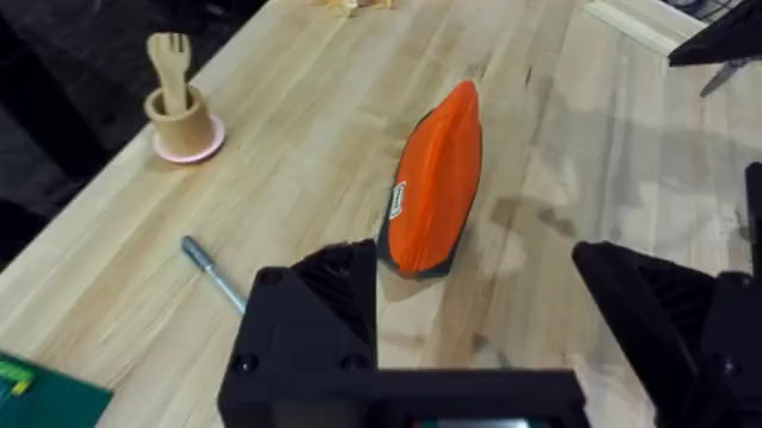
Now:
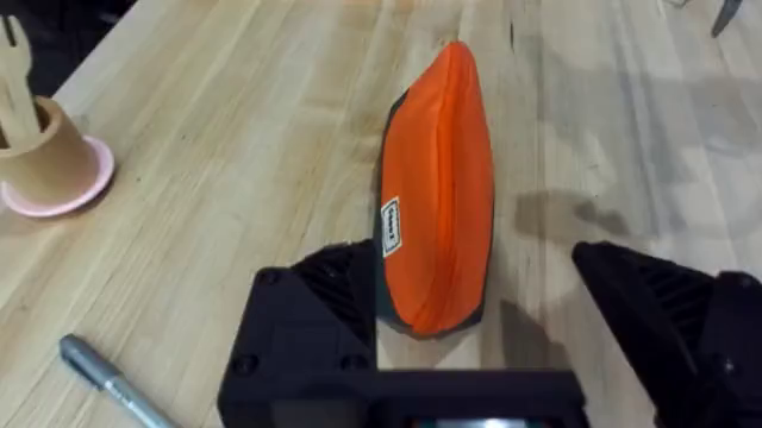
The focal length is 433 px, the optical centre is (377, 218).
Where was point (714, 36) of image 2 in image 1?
[702, 95]
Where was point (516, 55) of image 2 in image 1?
[527, 92]
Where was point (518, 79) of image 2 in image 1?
[524, 111]
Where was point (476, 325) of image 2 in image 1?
[444, 276]
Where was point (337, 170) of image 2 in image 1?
[372, 160]
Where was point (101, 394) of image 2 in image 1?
[202, 273]
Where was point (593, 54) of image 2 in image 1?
[591, 98]
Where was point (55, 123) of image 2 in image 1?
[197, 104]
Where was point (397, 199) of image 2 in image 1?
[404, 182]
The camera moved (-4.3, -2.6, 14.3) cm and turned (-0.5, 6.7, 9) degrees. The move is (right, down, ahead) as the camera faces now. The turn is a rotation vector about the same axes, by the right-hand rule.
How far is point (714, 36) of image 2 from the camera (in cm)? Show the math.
Same point in image 1: (702, 95)
Lens distortion: small
Without the rotation = (702, 95) rotated by (0.5, -6.7, -9) degrees = (609, 58)
Disparity in x = 609 - 714 = -105 px
Pixels from centre = 609 - 377 = 232 px
Depth = (focal length * move right - pixels from centre * move ahead) / disparity = (433 * (-4.3) - 232 * 14.3) / (-105) = (-1861.9 - 3317.6) / (-105) = -5179.5 / (-105) = 49.3 cm
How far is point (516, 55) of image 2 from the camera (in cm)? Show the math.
Same point in image 1: (527, 92)
Lens distortion: small
Without the rotation = (527, 92) rotated by (0.5, -6.7, -9) degrees = (452, 74)
Disparity in x = 452 - 516 = -64 px
Pixels from centre = 452 - 377 = 75 px
Depth = (focal length * move right - pixels from centre * move ahead) / disparity = (433 * (-4.3) - 75 * 14.3) / (-64) = (-1861.9 - 1072.5) / (-64) = -2934.4 / (-64) = 45.9 cm
